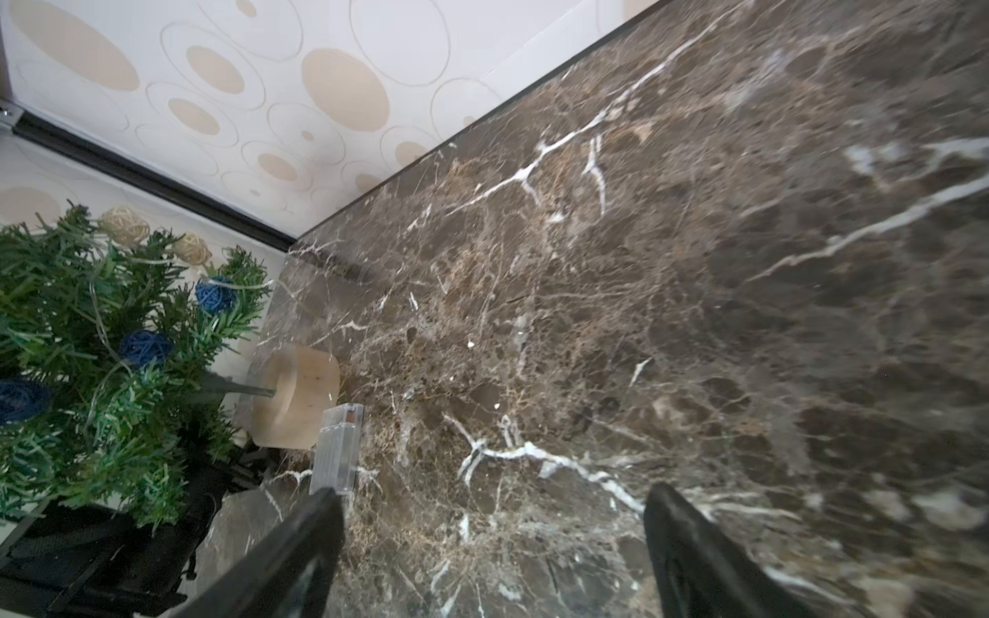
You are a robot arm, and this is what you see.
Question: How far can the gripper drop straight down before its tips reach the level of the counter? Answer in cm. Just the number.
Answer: 11.5

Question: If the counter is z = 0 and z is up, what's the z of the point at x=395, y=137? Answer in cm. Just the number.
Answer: 1.9

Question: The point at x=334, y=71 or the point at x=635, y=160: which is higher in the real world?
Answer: point at x=334, y=71

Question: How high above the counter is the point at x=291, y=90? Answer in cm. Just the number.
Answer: 13.8

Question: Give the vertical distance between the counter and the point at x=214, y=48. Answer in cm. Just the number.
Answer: 21.5

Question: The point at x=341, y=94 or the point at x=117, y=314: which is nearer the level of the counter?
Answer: point at x=341, y=94

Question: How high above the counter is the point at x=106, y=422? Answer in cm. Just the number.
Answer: 17.2

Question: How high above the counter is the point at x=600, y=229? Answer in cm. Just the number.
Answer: 0.0

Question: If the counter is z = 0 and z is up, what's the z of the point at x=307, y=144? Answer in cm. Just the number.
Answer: 8.6

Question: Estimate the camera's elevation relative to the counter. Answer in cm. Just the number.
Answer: 19.8

